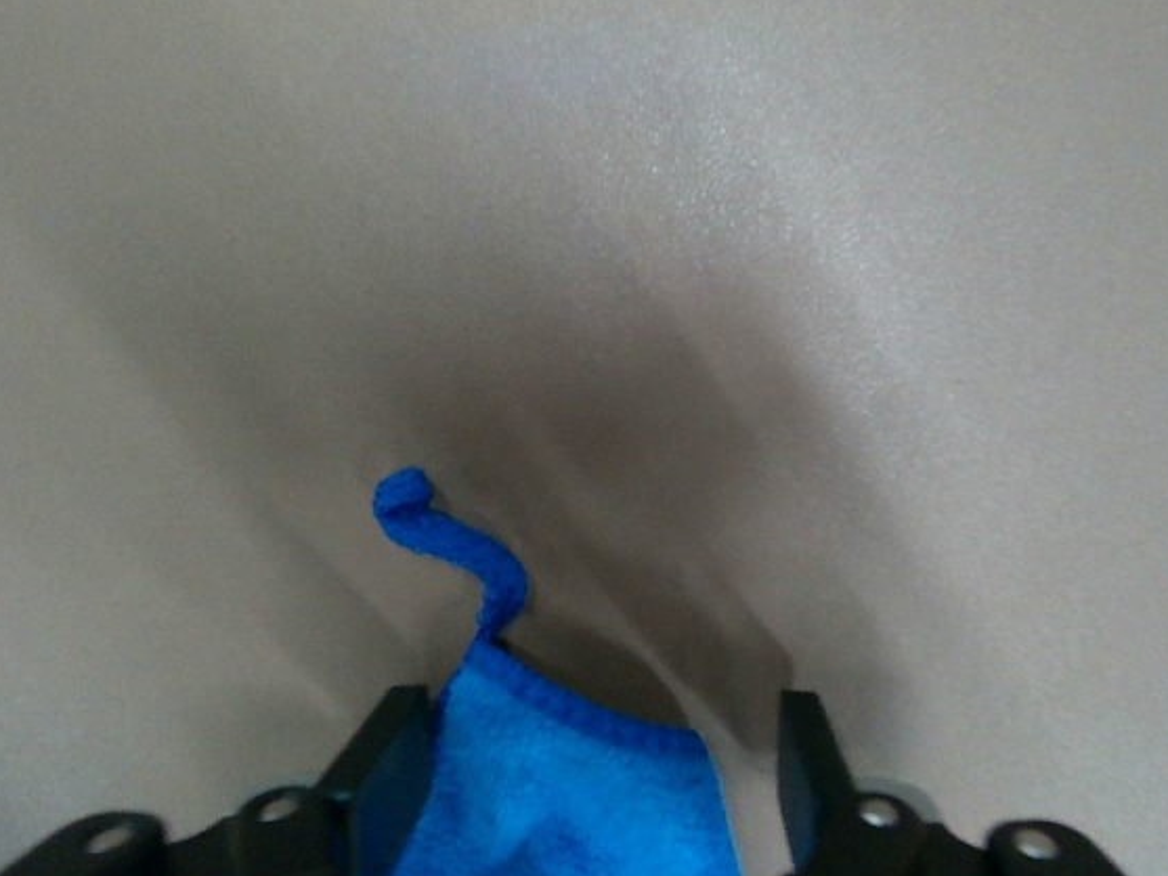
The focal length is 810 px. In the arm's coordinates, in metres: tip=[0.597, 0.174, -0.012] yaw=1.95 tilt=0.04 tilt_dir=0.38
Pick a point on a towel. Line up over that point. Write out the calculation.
Towel: pixel (571, 814)
Spot straight below the gripper: (610, 725)
Offset right in the picture ≈ -0.006 m
Offset up in the picture ≈ -0.006 m
Picture right, in the arm's axes = (cos(yaw), sin(yaw)) = (cos(1.95), sin(1.95)) = (-0.370, 0.929)
Picture up, in the arm's axes = (-sin(yaw), cos(yaw)) = (-0.929, -0.370)
Move = offset right × picture right + offset up × picture up = -0.006 × (-0.370, 0.929) + (-0.006) × (-0.929, -0.370) = (0.008, -0.003) m
Target = tip + move = (0.597, 0.174) + (0.008, -0.003) = (0.605, 0.171) m
Distance to move = √(0.008² + (-0.003)²) = 0.009 m
Lined up before moving (within 0.02 m)? 0.009 < 0.02, so yes
